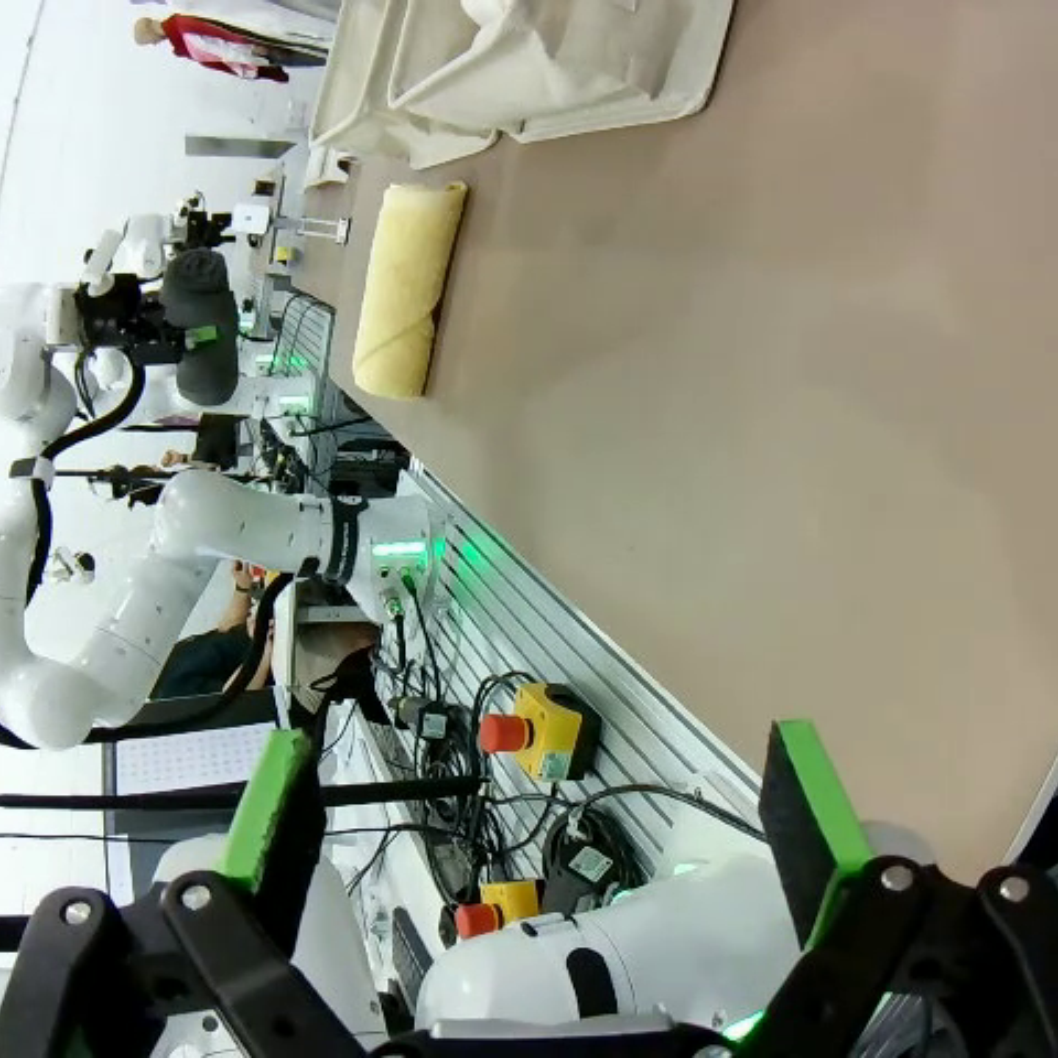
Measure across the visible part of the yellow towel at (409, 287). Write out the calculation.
Physical span ≈ 7.6 cm
Endpoints: (366, 278), (442, 294)
Span in the image = √((442 − 366)² + (294 − 278)²) = 78 px
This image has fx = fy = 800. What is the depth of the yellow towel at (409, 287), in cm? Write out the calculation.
Distance from the camera = focal length × physical span / span in the image = 800 × 7.6 / 78 = 77.9 cm
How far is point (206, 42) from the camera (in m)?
4.122
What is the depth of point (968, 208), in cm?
26.1
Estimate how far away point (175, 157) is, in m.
4.607
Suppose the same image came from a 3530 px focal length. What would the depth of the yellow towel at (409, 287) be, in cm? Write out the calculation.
Distance from the camera = focal length × physical span / span in the image = 3530 × 7.6 / 78 = 343.9 cm
